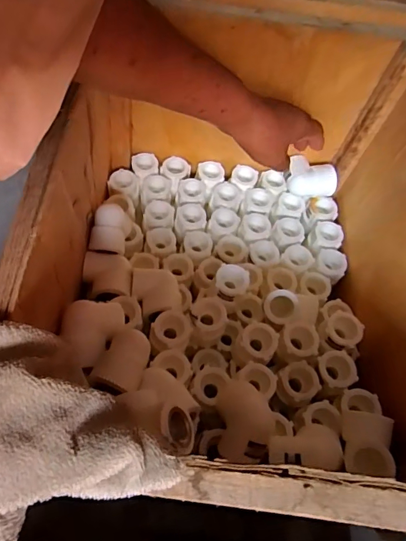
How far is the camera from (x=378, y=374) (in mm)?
442

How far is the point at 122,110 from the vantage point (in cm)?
50.7

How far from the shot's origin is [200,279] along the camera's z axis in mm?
502

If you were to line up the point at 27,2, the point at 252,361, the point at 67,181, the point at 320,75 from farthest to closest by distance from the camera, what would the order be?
1. the point at 320,75
2. the point at 252,361
3. the point at 67,181
4. the point at 27,2

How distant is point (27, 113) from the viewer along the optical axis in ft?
0.690

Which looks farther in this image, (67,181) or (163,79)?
(67,181)

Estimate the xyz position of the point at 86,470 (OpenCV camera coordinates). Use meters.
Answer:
(-0.056, 0.095, 0.199)

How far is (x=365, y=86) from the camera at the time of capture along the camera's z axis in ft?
1.549

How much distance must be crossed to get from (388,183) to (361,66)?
4.86 inches

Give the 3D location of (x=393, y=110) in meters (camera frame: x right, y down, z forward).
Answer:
(0.199, -0.170, 0.473)

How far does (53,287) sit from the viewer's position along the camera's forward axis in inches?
12.74

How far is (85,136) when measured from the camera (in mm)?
376

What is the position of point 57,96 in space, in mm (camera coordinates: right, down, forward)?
(-75, -89, 215)

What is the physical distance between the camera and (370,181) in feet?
1.674

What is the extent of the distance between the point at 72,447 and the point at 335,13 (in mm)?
457

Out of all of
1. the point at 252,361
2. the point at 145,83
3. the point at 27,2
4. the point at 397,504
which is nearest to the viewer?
the point at 27,2

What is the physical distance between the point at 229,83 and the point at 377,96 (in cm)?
22.2

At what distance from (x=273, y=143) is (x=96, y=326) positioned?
8.88 inches

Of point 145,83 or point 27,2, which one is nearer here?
point 27,2

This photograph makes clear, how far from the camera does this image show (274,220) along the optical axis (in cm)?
57.5

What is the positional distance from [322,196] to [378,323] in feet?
0.647

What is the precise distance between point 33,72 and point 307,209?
44.3 cm

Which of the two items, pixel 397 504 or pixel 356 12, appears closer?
pixel 397 504
